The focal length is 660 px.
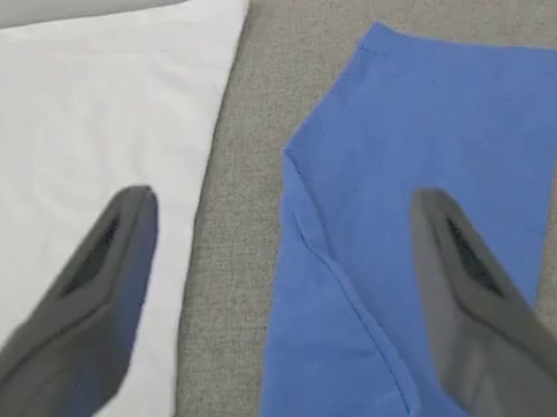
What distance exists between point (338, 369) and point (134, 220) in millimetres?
149

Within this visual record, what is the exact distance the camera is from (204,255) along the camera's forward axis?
10.90 inches

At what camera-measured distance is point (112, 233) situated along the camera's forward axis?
0.316 ft

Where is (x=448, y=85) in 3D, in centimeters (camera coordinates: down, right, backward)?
(-6.0, 8.4, -32.0)

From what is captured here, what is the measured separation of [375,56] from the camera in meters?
0.34

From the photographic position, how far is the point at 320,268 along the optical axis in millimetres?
254

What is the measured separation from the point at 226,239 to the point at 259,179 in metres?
0.04

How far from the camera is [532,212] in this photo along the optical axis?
0.865 ft

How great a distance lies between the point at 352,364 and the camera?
9.13 inches

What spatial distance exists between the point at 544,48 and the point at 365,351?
0.653ft

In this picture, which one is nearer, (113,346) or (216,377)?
(113,346)

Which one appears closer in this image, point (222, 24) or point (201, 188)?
point (201, 188)

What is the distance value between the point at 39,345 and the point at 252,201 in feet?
0.70

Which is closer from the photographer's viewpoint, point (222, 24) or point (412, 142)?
point (412, 142)

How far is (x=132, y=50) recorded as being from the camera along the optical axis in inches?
15.34

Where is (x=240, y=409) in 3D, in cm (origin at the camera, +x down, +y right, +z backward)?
(6.8, -1.3, -23.5)

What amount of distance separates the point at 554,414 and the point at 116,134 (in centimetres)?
28.9

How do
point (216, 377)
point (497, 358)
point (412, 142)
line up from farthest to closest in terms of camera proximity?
point (412, 142) > point (216, 377) > point (497, 358)

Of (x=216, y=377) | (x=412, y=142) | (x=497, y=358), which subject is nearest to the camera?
(x=497, y=358)

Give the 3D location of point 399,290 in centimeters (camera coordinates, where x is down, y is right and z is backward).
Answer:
(3.0, 4.4, -24.8)

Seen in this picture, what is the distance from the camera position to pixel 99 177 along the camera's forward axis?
31.5cm

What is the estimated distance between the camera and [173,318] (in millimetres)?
258

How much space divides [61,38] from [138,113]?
0.12 metres
